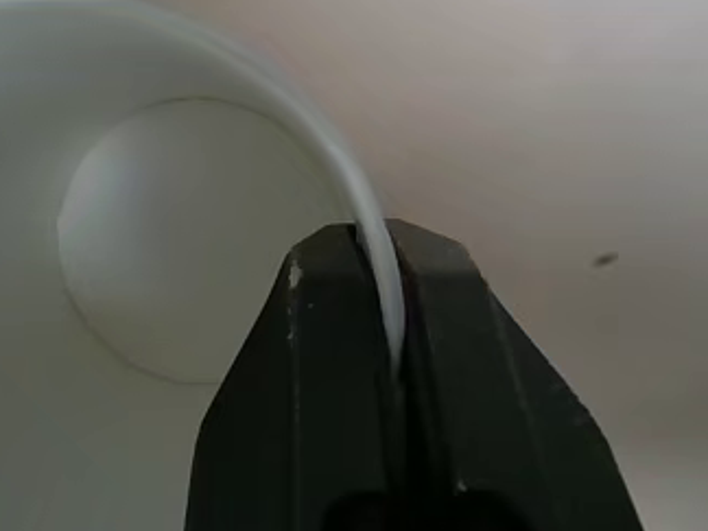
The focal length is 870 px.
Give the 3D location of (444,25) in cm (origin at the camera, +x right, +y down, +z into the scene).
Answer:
(1.6, -4.2, 14.9)

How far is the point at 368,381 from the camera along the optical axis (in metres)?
0.067

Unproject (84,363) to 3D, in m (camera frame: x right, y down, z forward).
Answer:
(-0.045, 0.016, 0.142)

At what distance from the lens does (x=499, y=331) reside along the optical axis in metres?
0.072

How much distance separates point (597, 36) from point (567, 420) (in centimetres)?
9.7

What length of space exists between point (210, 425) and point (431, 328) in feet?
0.062

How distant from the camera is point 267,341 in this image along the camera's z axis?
7.0 centimetres

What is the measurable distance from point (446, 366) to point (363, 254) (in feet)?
0.051

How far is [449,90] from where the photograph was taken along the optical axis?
15.2cm

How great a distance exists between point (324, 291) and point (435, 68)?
0.284 feet

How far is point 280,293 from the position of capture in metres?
0.075

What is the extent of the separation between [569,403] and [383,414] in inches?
0.56

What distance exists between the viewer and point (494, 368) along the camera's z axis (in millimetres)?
69

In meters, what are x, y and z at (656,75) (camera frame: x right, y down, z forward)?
(0.050, -0.032, 0.146)

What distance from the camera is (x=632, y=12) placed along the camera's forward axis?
0.474ft

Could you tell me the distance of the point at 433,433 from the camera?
0.065 metres

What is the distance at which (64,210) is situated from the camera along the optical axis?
143mm
